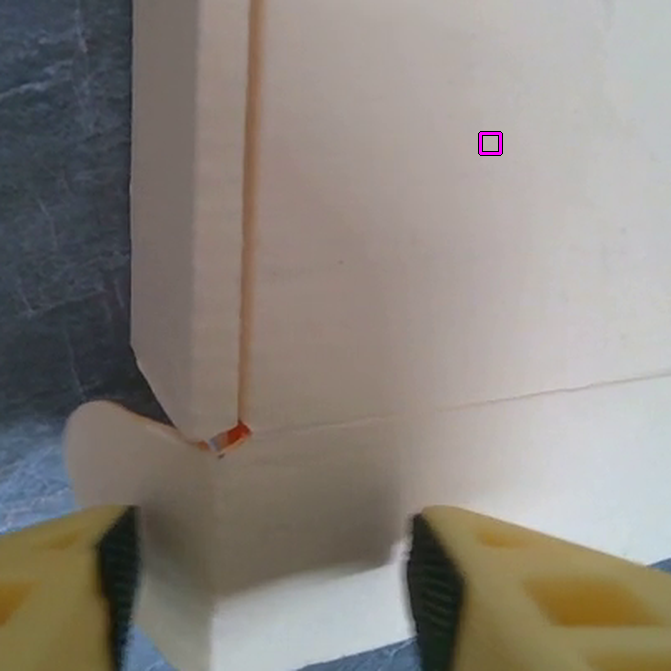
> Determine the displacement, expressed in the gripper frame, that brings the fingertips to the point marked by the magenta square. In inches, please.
1.2 inches to the right, then 2.0 inches up, then 0.8 inches forward
